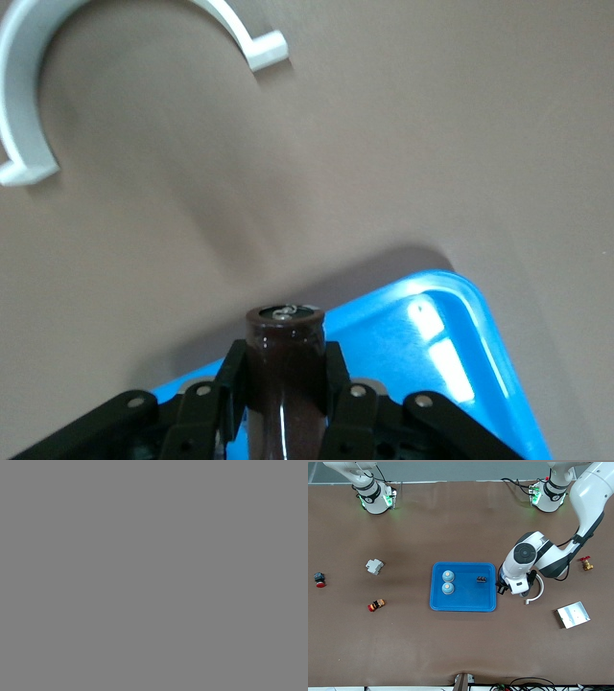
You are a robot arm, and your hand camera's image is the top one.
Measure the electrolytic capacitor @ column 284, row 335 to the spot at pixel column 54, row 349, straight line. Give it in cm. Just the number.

24.6

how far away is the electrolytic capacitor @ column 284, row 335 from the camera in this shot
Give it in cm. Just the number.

12.6

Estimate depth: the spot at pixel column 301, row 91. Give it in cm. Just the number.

24.4

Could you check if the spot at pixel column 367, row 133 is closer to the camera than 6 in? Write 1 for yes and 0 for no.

0

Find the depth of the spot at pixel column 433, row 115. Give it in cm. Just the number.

24.6

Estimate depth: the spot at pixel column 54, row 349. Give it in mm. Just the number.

279

